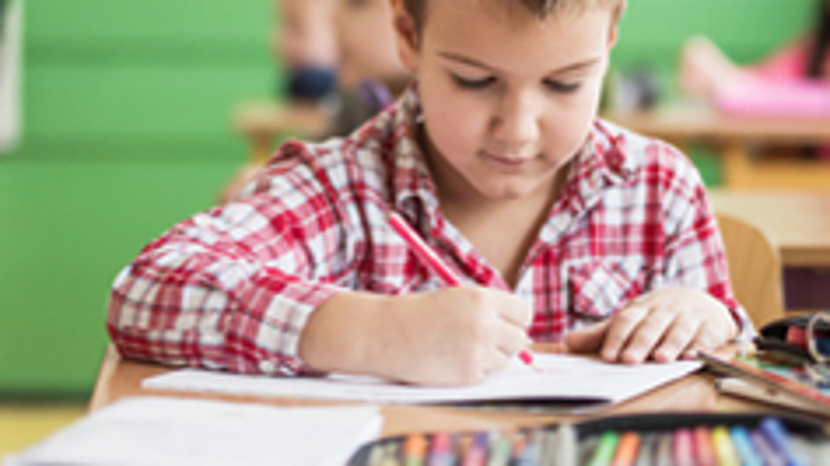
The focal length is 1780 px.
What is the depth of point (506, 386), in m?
1.064
